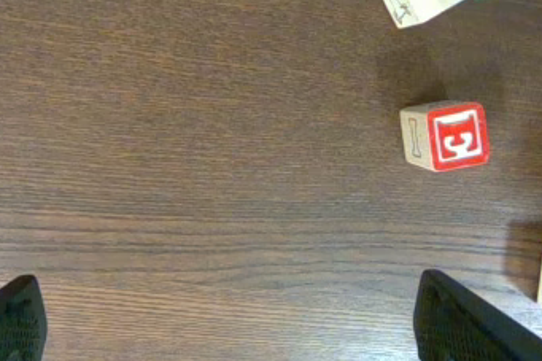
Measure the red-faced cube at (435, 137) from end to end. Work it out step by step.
Physical size: about 4.1 cm
Opposite edges: (403, 142), (487, 130)
Size in the image = sqrt((487 - 403)^2 + (142 - 130)^2) = 85 px
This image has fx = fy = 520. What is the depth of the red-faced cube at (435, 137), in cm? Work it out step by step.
Distance from the camera = focal length * physical size / size in the image = 520 * 4.1 / 85 = 25.1 cm
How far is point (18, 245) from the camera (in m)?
0.263
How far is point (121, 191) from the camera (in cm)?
26.7
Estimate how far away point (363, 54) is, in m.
0.275
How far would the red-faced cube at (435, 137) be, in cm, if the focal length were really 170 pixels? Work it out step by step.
Distance from the camera = focal length * physical size / size in the image = 170 * 4.1 / 85 = 8.2 cm
